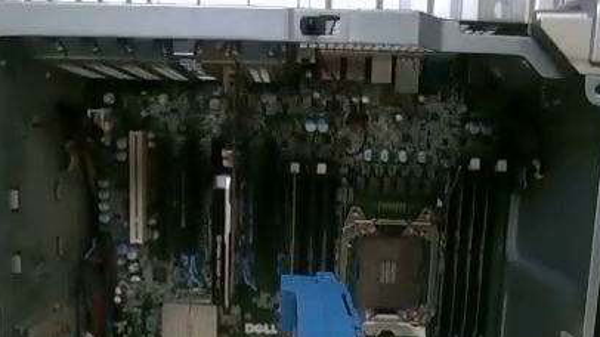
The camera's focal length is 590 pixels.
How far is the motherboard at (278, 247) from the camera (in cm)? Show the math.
Physical size ≈ 32.3 cm
Opposite edges: (97, 240), (500, 257)
Size in pixels = sqrt((500 - 97)^2 + (257 - 240)^2) = 403 px
Depth = focal length * physical size / size in pixels = 590 * 32.3 / 403 = 47.3 cm
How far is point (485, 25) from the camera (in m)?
0.312
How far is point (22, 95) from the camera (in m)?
0.349
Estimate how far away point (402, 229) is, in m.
0.466
